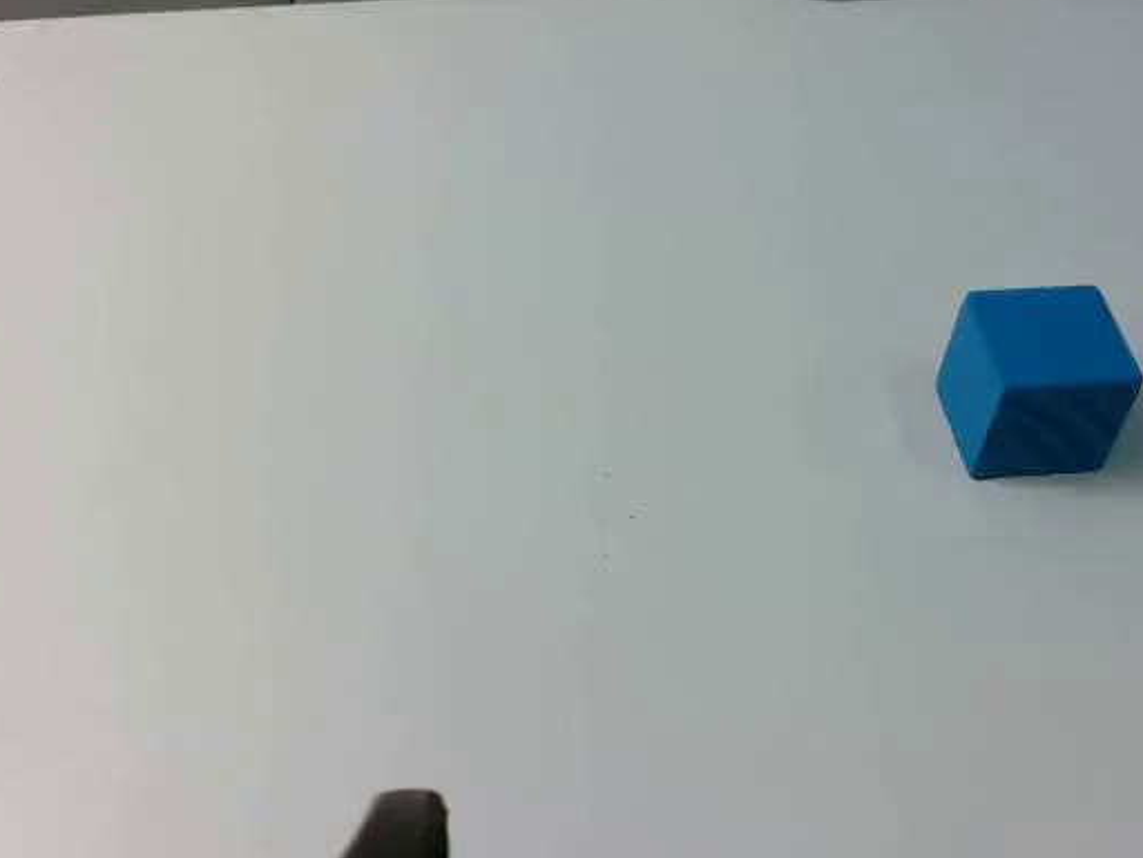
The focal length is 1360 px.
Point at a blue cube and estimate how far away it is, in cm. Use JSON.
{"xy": [1039, 383], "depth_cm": 48.2}
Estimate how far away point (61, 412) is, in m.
0.563
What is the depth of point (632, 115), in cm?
68.6
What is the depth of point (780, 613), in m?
0.484
